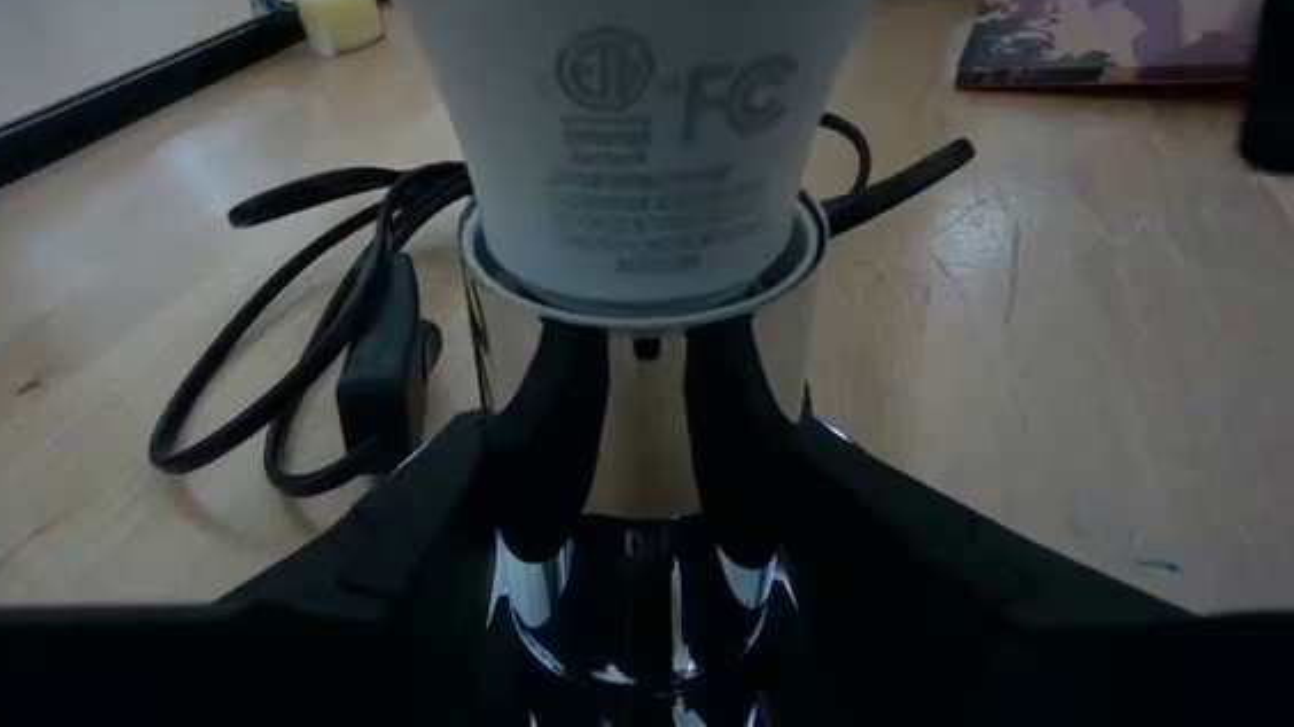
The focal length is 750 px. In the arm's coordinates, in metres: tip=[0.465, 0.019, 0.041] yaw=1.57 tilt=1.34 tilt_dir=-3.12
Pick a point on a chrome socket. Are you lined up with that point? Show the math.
Chrome socket: pixel (634, 441)
Where the gripper would land if lowered straight down: (639, 609)
Gap right in the picture ≈ -0.001 m
Gap up in the picture ≈ -0.021 m, after correcting for the viewing angle (in raw pixels, the point is above the landing spot)
Picture right, in the arm's axes = (cos(yaw), sin(yaw)) = (cos(1.57), sin(1.57)) = (0.001, 1.000)
Picture up, in the arm's axes = (-sin(yaw), cos(yaw)) = (-1.000, 0.001)
Move = gap right × picture right + gap up × picture up = -0.001 × (0.001, 1.000) + (-0.021) × (-1.000, 0.001) = (0.021, -0.001) m
New position = tip + move = (0.465, 0.019) + (0.021, -0.001) = (0.486, 0.018) m
Distance to move = √(0.021² + (-0.001)²) = 0.021 m
Lined up (within 0.02 m)? 0.021 ≥ 0.02, so no
